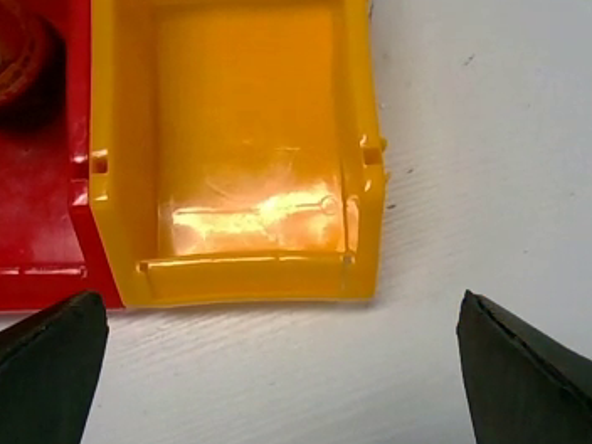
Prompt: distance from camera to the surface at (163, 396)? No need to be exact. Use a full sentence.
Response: In this image, the depth of the surface at (163, 396) is roughly 34 cm.

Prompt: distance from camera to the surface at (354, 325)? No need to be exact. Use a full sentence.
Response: In this image, the depth of the surface at (354, 325) is roughly 34 cm.

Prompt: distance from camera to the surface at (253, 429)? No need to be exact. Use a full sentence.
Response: In this image, the depth of the surface at (253, 429) is roughly 33 cm.

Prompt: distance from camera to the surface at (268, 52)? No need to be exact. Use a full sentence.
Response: In this image, the depth of the surface at (268, 52) is roughly 36 cm.

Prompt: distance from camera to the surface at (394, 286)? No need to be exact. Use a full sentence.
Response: In this image, the depth of the surface at (394, 286) is roughly 34 cm.

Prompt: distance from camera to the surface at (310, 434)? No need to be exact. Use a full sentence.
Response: In this image, the depth of the surface at (310, 434) is roughly 33 cm.

